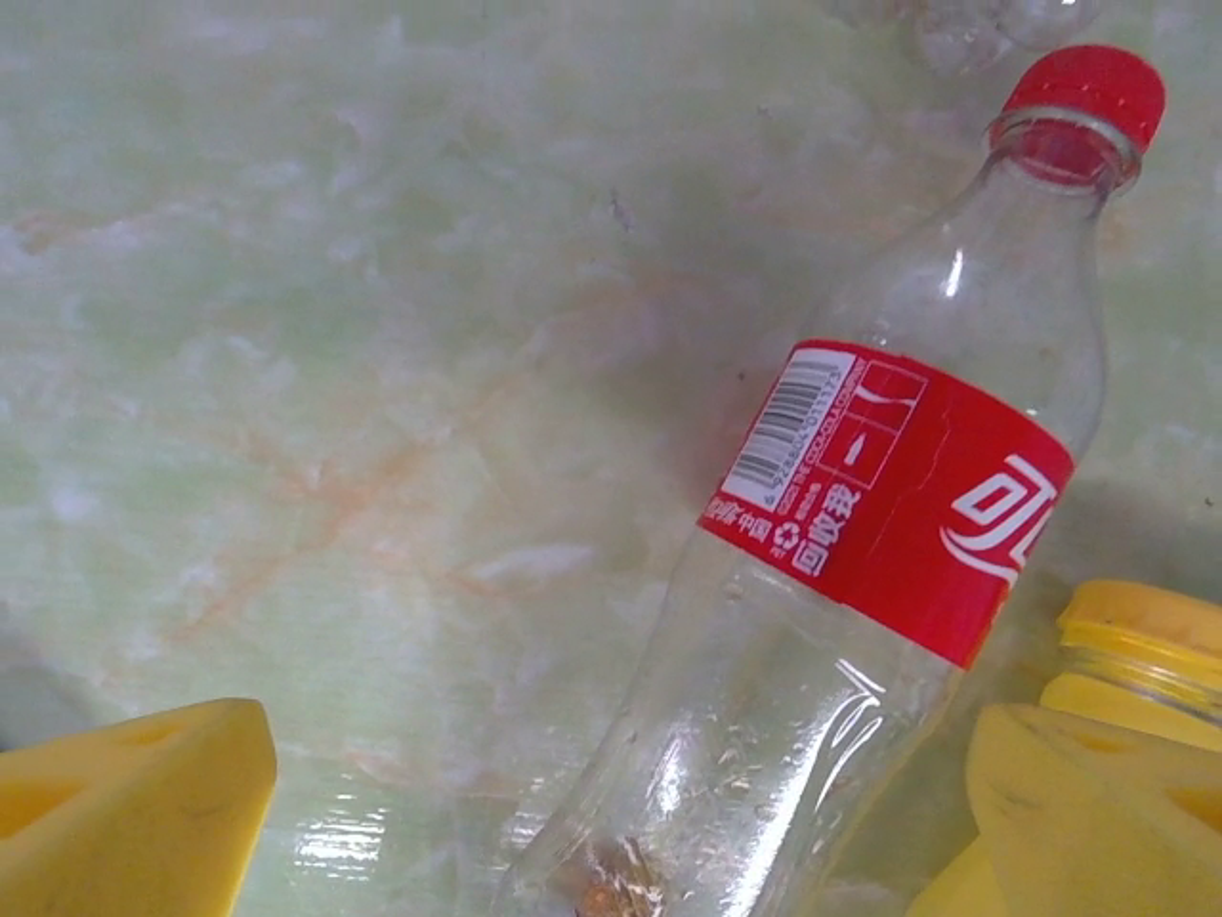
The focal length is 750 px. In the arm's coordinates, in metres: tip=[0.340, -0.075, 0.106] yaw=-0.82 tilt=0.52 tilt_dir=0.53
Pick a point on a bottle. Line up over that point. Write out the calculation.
Bottle: pixel (881, 507)
Where the gripper would land: (574, 577)
Error right in the image ≈ 0.051 m
Error up in the image ≈ 0.021 m
Image right, in the arm's axes = (cos(yaw), sin(yaw)) = (cos(-0.82), sin(-0.82)) = (0.682, -0.731)
Image up, in the arm's axes = (-sin(yaw), cos(yaw)) = (0.731, 0.682)
Move = error right · image right + error up · image up = 0.051 · (0.682, -0.731) + 0.021 · (0.731, 0.682) = (0.050, -0.023) m
New position = tip + move = (0.340, -0.075) + (0.050, -0.023) = (0.390, -0.098) m
Length of the move = √(0.050² + (-0.023)²) = 0.055 m
Lined up before the move (within 0.02 m)? 0.055 ≥ 0.02, so no
